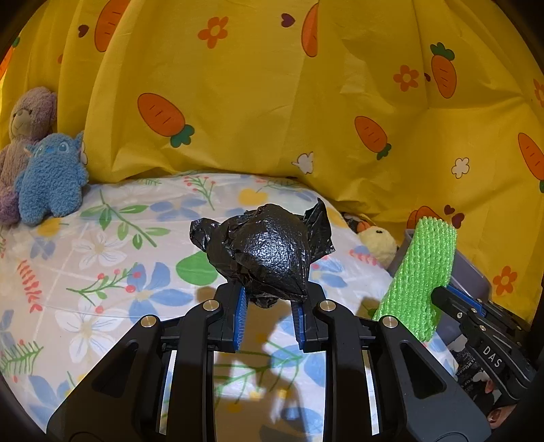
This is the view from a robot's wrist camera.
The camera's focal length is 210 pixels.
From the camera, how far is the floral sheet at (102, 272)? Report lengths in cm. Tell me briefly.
20.7 cm or so.

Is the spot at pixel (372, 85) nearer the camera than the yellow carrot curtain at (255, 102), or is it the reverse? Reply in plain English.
The yellow carrot curtain at (255, 102), by the look of it.

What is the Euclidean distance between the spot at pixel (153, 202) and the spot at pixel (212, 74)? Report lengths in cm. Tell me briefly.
~29.1 cm

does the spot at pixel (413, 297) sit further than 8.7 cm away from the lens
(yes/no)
Yes

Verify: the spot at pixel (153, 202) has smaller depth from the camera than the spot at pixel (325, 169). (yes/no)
Yes

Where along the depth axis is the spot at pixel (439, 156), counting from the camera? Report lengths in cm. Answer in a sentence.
I'd say 45.1 cm.

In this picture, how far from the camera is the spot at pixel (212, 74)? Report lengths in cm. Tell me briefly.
Maybe 34.8 cm.

